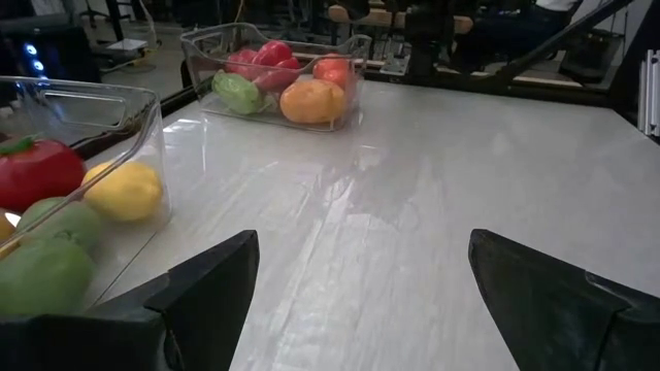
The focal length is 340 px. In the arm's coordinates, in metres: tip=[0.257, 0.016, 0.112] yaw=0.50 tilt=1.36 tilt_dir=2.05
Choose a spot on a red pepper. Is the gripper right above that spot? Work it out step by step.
Red pepper: at (42, 166)
Spot straight below the gripper: below the image
Offset right in the image ~ -0.233 m
Offset up in the image ~ 0.145 m
Image right, in the arm's axes = (cos(yaw), sin(yaw)) = (cos(0.50), sin(0.50)) = (0.878, 0.479)
Image up, in the arm's axes = (-sin(yaw), cos(yaw)) = (-0.479, 0.878)
Move = offset right * image right + offset up * image up = -0.233 * (0.878, 0.479) + 0.145 * (-0.479, 0.878) = (-0.274, 0.016) m
Target = tip + move = (0.257, 0.016) + (-0.274, 0.016) = (-0.017, 0.032) m
Distance to move = sqrt((-0.274)**2 + 0.016**2) = 0.274 m
Lined up (within 0.02 m)? 0.274 >= 0.02, so no
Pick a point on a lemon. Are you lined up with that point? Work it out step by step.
Lemon: at (125, 196)
Spot straight below the gripper: below the image
Offset right in the image ~ -0.169 m
Offset up in the image ~ 0.135 m
Image right, in the arm's axes = (cos(yaw), sin(yaw)) = (cos(0.50), sin(0.50)) = (0.878, 0.479)
Image up, in the arm's axes = (-sin(yaw), cos(yaw)) = (-0.479, 0.878)
Move = offset right * image right + offset up * image up = -0.169 * (0.878, 0.479) + 0.135 * (-0.479, 0.878) = (-0.213, 0.038) m
Target = tip + move = (0.257, 0.016) + (-0.213, 0.038) = (0.044, 0.054) m
Distance to move = sqrt((-0.213)**2 + 0.038**2) = 0.216 m
Lined up (within 0.02 m)? 0.216 >= 0.02, so no
